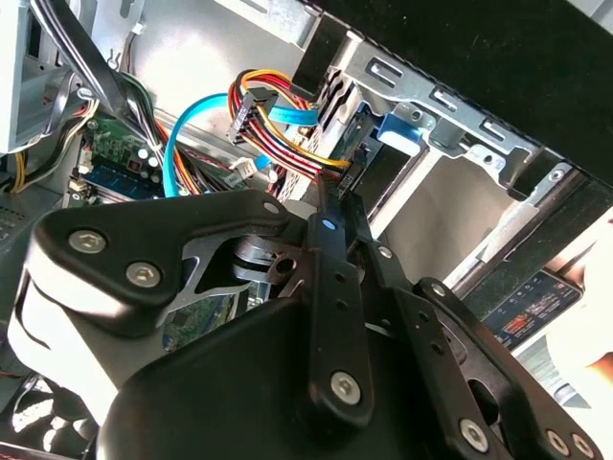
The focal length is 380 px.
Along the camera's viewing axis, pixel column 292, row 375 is 70 millimetres out.
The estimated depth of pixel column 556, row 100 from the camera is 122 millimetres.
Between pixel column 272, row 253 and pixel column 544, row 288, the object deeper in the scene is pixel column 544, row 288.
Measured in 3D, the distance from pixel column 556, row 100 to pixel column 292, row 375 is 120 millimetres.
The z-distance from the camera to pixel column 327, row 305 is 82 millimetres.
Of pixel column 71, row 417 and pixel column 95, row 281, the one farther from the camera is pixel column 71, row 417.
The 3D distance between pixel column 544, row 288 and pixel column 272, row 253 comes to 376 millimetres.
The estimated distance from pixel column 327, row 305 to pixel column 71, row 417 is 354 millimetres.
